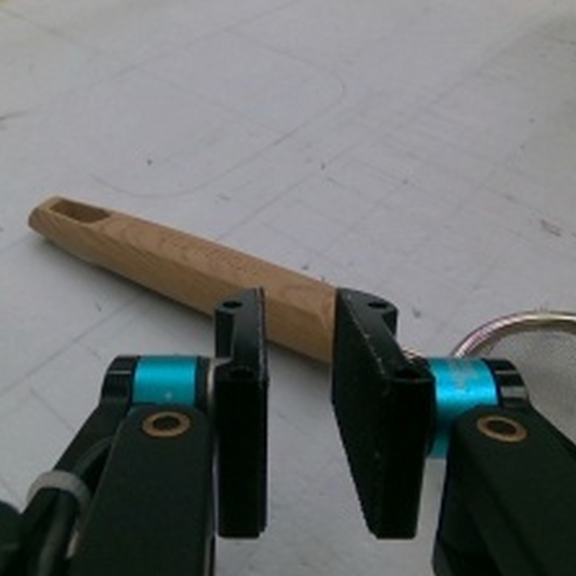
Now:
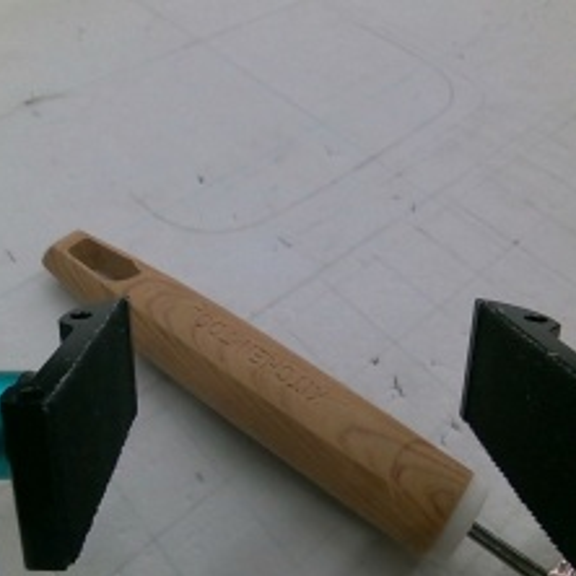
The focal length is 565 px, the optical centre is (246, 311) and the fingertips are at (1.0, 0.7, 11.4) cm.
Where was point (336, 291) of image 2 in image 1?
[269, 226]
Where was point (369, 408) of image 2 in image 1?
[301, 276]
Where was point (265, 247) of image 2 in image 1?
[209, 202]
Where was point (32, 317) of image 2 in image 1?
[24, 265]
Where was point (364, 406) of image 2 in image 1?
[297, 275]
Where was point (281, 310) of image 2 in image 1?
[227, 241]
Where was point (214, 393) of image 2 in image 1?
[179, 285]
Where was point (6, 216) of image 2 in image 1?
out of view
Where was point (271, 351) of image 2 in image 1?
[222, 251]
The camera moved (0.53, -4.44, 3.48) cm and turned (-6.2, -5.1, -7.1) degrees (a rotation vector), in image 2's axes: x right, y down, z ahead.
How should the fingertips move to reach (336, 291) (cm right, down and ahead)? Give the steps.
In image 1: (269, 226)
Lens distortion: small
Without the rotation = (269, 226) rotated by (6.2, 5.1, 7.1) degrees = (335, 168)
Disparity in y = 168 - 291 = -123 px
Pixels from centre = 168 - 311 = -143 px
Depth = (focal length * move down - pixels from centre * move ahead) / disparity = (565 * (-4.44) - (-143) * 3.48) / (-123) = (-2508.6 - (-497.64)) / (-123) = -2010.96 / (-123) = 16.3 cm
Right of the camera = (x - centre x) * depth / focal length = (336 - 246) * 16.3 / 565 = 2.6 cm
Down from the camera = (y - centre y) * depth / focal length = (291 - 311) * 16.3 / 565 = -0.6 cm
From the fingertips = (right, down, depth) - fingertips = (2.6, -0.6, 16.3) - (1.0, 0.7, 11.4) = (1.6, -1.3, 4.9) cm
Between the fingers? no
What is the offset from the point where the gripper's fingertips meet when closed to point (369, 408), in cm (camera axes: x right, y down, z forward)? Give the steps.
In image 1: (301, 276)
Lens distortion: small
Without the rotation = (301, 276) rotated by (6.2, 5.1, 7.1) degrees = (361, 224)
Disparity in y = 224 - 408 = -184 px
Pixels from centre = 224 - 311 = -87 px
Depth = (focal length * move down - pixels from centre * move ahead) / disparity = (565 * (-4.44) - (-87) * 3.48) / (-184) = (-2508.6 - (-302.76)) / (-184) = -2205.84 / (-184) = 12.0 cm
Right of the camera = (x - centre x) * depth / focal length = (369 - 246) * 12.0 / 565 = 2.6 cm
Down from the camera = (y - centre y) * depth / focal length = (408 - 311) * 12.0 / 565 = 2.1 cm
From the fingertips = (right, down, depth) - fingertips = (2.6, 2.1, 12.0) - (1.0, 0.7, 11.4) = (1.6, 1.4, 0.6) cm
Between the fingers? maybe
